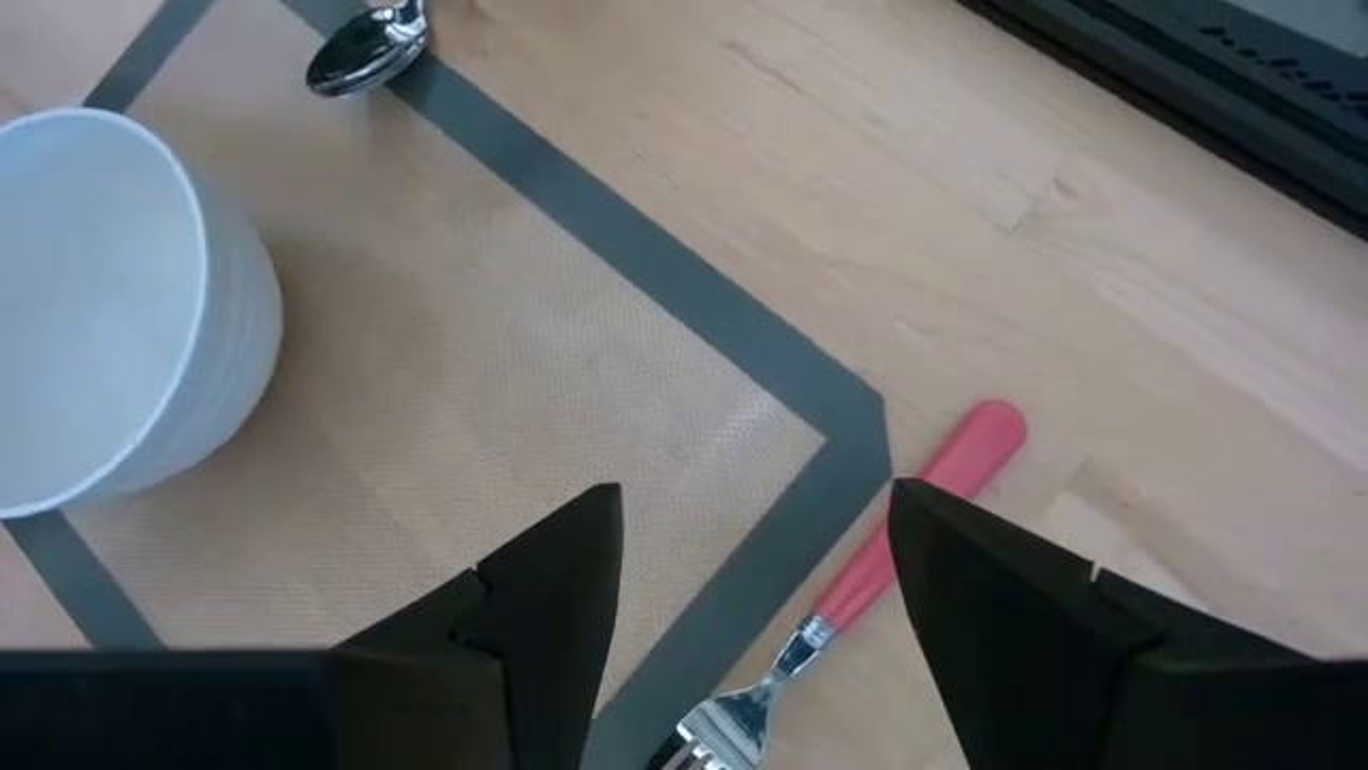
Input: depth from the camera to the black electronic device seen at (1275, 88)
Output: ~8.9in
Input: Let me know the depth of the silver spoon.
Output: ~11.9in
